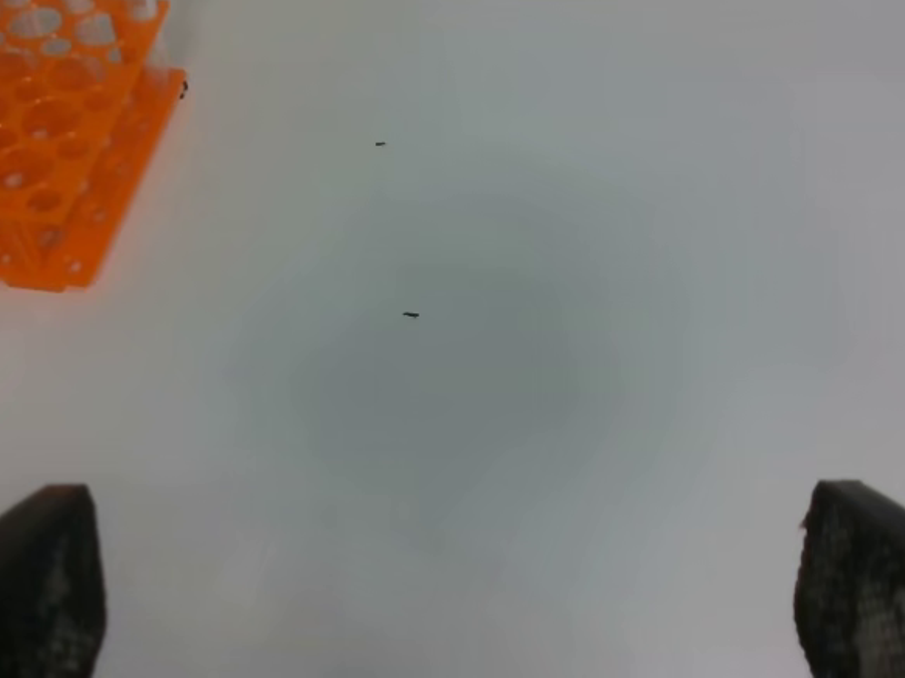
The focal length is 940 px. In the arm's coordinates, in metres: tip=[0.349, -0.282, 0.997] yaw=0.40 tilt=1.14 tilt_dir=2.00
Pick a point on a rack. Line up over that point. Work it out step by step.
Rack: at (31, 135)
Where the gripper would land: below the picture
Offset right in the picture: about -0.194 m
Offset up in the picture: about 0.322 m
Picture right, in the arm's axes = (cos(yaw), sin(yaw)) = (cos(0.40), sin(0.40)) = (0.921, 0.389)
Picture up, in the arm's axes = (-sin(yaw), cos(yaw)) = (-0.389, 0.921)
Move = offset right * picture right + offset up * picture up = -0.194 * (0.921, 0.389) + 0.322 * (-0.389, 0.921) = (-0.304, 0.221) m
Target = tip + move = (0.349, -0.282) + (-0.304, 0.221) = (0.045, -0.061) m
Length of the move = sqrt((-0.304)^2 + 0.221^2) = 0.376 m
Lined up before moving (within 0.02 m)? 0.376 >= 0.02, so no
